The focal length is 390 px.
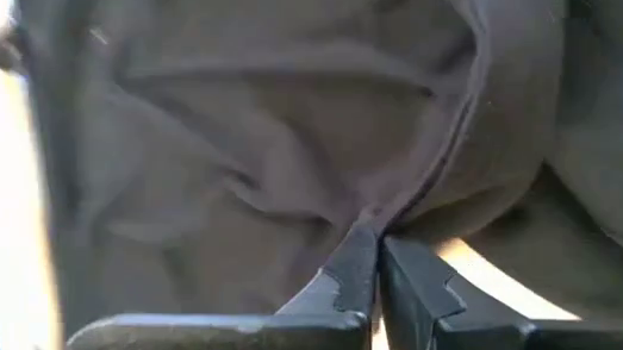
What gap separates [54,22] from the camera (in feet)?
1.558

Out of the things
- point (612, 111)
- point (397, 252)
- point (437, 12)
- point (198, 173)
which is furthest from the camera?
point (198, 173)

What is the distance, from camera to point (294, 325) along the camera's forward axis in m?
0.035

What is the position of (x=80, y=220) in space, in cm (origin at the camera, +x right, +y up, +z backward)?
(-24.5, -4.9, -42.4)

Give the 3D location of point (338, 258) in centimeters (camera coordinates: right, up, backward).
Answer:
(0.6, -1.8, -8.1)

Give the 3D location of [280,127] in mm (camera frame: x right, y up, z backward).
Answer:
(-19, 30, -246)

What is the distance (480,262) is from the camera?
17.2 centimetres

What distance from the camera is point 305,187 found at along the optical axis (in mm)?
230

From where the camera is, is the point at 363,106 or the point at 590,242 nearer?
the point at 590,242

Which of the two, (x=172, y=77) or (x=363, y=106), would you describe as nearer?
(x=363, y=106)

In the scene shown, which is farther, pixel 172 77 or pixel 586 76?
pixel 172 77

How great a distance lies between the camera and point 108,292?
0.388 m

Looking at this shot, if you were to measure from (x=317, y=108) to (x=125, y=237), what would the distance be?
239mm

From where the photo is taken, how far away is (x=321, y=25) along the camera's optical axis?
0.754 feet

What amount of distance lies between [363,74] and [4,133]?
55.8 centimetres

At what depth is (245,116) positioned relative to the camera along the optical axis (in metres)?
0.269

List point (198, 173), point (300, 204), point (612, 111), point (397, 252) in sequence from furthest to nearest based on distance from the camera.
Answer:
point (198, 173)
point (300, 204)
point (612, 111)
point (397, 252)

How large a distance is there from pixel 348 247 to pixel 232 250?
0.205 m

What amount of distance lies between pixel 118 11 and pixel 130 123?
11.7cm

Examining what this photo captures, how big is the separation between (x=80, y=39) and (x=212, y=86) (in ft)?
0.798

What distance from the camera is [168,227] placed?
1.052 ft

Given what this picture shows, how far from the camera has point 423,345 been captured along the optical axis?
2.61 inches

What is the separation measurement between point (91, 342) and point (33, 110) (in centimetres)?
58.9
